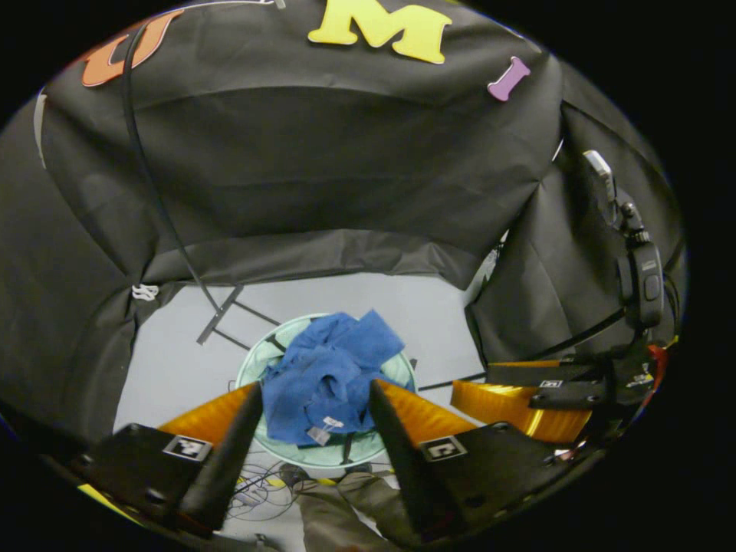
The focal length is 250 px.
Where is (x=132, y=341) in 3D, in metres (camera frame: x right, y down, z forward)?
(-1.084, 0.358, 0.704)

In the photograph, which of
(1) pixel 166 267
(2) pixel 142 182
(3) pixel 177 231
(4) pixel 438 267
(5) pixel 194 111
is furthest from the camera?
(4) pixel 438 267

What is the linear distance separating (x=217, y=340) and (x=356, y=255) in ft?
2.473

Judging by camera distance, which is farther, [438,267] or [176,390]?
[438,267]

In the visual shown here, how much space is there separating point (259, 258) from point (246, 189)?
40.3 cm

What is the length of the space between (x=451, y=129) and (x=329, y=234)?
2.118ft

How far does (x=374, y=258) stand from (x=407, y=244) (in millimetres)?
170

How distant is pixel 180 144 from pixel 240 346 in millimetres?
871

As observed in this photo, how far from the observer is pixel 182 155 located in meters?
0.425

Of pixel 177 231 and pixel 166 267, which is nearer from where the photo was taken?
pixel 177 231

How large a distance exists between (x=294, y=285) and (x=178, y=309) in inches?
23.39

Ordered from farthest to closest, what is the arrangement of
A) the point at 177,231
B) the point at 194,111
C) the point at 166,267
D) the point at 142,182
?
the point at 166,267 > the point at 177,231 > the point at 142,182 > the point at 194,111

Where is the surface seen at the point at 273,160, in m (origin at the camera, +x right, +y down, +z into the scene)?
(-0.239, -0.358, 0.556)

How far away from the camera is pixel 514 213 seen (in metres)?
0.808

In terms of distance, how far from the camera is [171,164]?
1.416 feet

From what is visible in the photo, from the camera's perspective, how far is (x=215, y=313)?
3.034 ft

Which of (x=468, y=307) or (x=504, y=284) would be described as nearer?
(x=504, y=284)

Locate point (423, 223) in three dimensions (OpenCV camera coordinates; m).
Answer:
(0.225, -0.232, 0.932)

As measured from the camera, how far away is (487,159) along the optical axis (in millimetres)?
629

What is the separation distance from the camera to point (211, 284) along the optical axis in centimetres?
96.2

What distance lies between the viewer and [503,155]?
0.600 meters

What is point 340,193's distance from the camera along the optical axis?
2.410 feet

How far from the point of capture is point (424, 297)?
1211 millimetres
